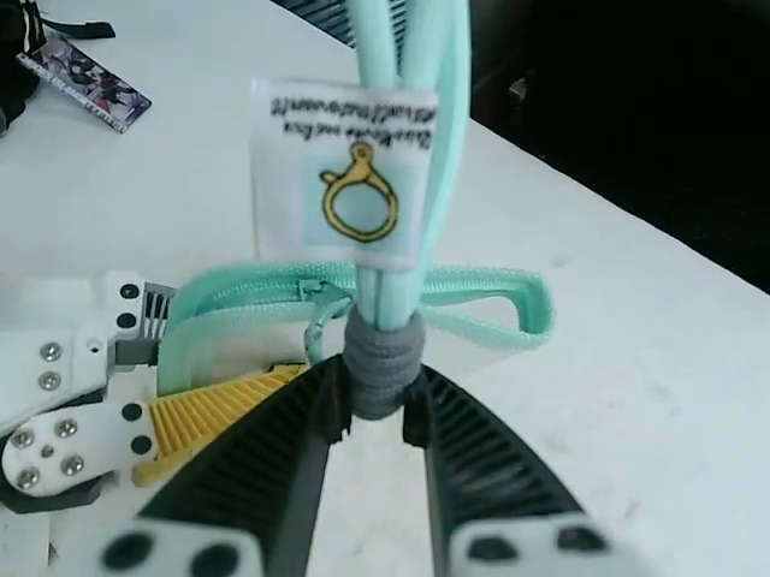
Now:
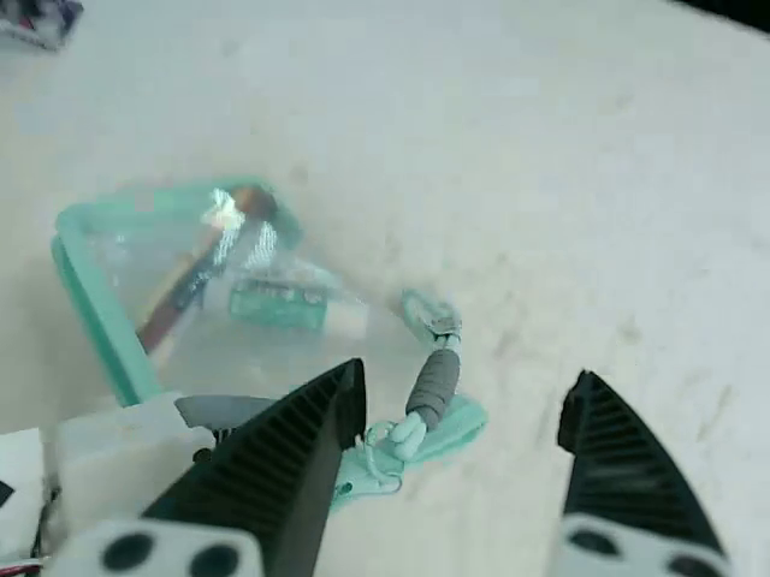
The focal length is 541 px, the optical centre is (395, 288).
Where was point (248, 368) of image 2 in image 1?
hidden
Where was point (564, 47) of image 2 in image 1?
[512, 208]
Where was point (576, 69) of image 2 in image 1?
[519, 224]
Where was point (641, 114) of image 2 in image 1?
[565, 265]
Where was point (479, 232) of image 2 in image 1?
[432, 327]
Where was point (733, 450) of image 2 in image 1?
[624, 539]
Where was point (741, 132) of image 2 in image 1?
[638, 291]
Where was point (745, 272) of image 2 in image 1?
[638, 394]
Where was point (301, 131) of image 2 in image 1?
hidden
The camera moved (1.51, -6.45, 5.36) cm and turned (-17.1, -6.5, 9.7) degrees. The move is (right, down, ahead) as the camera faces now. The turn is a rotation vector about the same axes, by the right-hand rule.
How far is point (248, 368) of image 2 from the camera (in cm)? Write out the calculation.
Match in image 1: hidden, so can't triangulate
Estimated depth ≈ 31.4 cm
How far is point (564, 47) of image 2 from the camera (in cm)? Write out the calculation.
Match in image 1: (512, 208)
Lens distortion: small
With the camera's turn undone = (512, 208) rotated by (17.1, 6.5, -9.7) degrees = (562, -3)
Shift in y = -3 - 47 = -50 px
Pixels from centre = -3 - 288 = -291 px
Depth = (focal length × move down - pixels from centre × move ahead) / shift = (541 × (-6.45) - (-291) × 5.36) / (-50) = (-3489.45 - (-1559.76)) / (-50) = -1929.69 / (-50) = 38.6 cm
